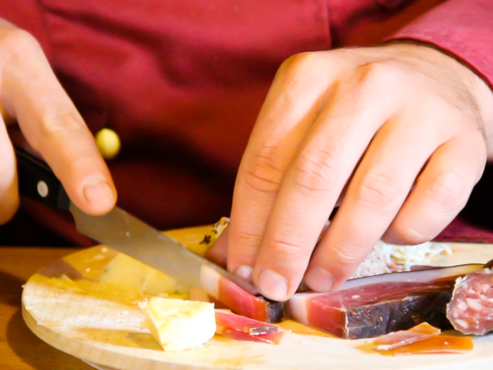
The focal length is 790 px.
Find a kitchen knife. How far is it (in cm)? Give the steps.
Pixel: (117, 228)
Edges: (19, 173), (257, 294)
Size in pixels = sqrt((257 - 19)^2 + (294 - 173)^2) = 267 px
Real size ≈ 14.0 cm
Depth = focal length * real size / size in pixels = 790 * 14.0 / 267 = 41.4 cm
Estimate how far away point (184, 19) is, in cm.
49.9
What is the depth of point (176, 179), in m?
0.541
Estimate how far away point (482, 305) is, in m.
0.356
